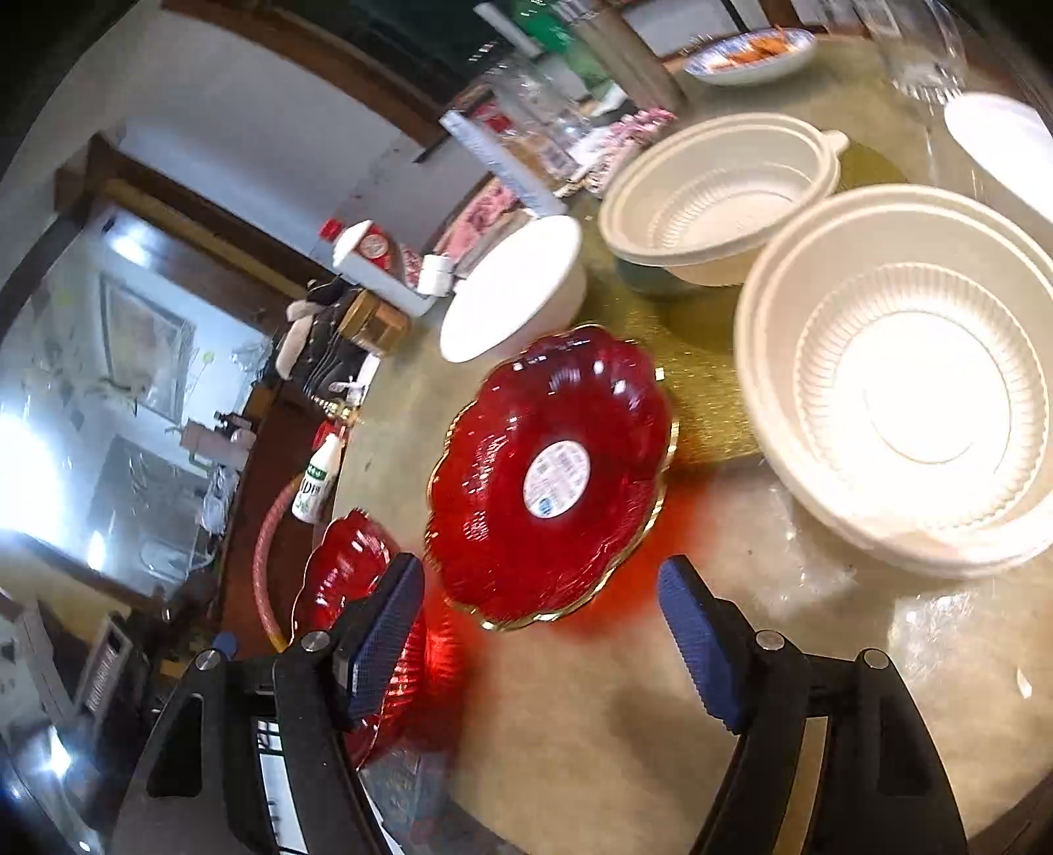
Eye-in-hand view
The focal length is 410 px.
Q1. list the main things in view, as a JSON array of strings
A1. ["scalloped dishes", "beige plastic bowls", "white bowl", "plate with food", "drinking glass", "bottles", "table", "gripper"]

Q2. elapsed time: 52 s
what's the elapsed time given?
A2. 52 s

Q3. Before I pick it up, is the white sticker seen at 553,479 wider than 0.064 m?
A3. no

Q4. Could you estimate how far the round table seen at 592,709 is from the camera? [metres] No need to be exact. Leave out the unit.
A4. 0.18

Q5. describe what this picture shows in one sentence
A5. A two-fingered gripper is reaching over a cluttered table with a shiny red gold-rimmed dish, beige plastic bowls, a white bowl and bottles, tilted in a wide-angle view.

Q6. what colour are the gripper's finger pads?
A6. The finger pads are blue.

